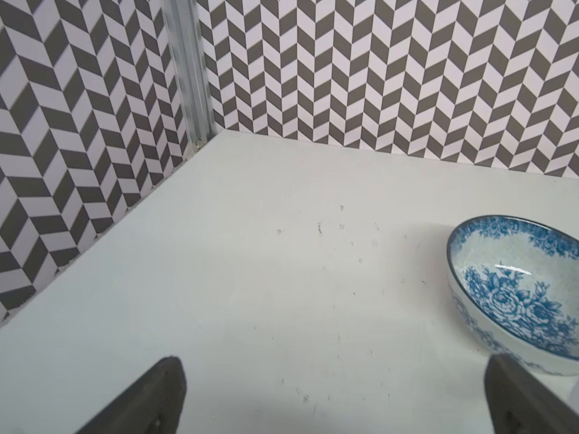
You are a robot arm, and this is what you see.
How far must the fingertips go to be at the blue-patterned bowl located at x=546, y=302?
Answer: Around 23.4 cm
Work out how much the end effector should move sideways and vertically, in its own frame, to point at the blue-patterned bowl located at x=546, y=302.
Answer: Right by 18.1 cm, then down by 9.9 cm
